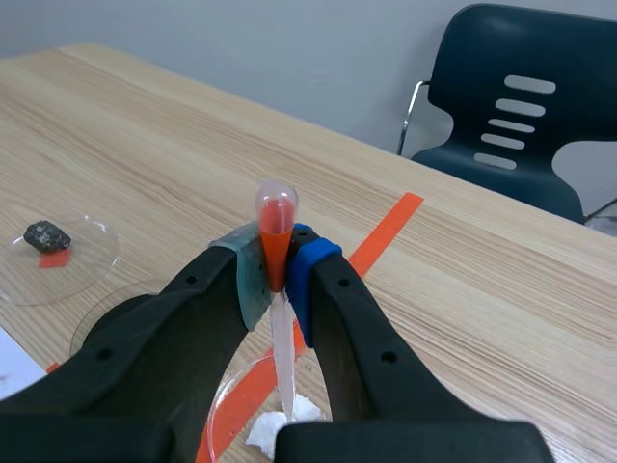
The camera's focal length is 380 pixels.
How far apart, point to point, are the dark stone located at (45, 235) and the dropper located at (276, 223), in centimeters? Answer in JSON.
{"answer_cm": 27.8}
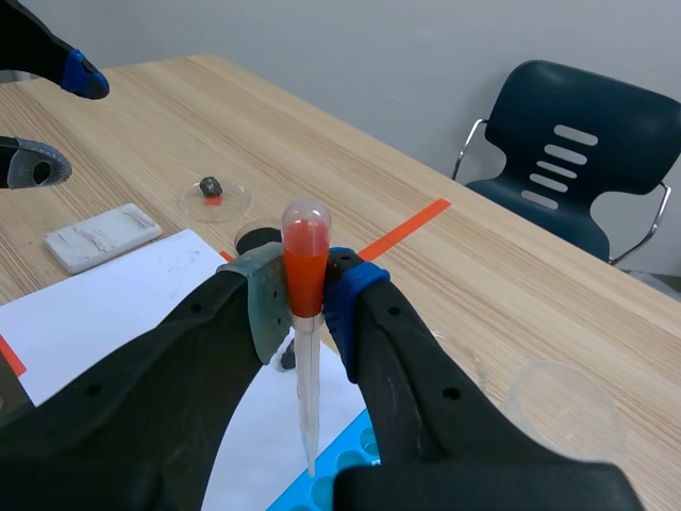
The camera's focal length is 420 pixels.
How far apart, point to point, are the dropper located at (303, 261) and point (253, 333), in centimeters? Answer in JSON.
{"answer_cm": 2.2}
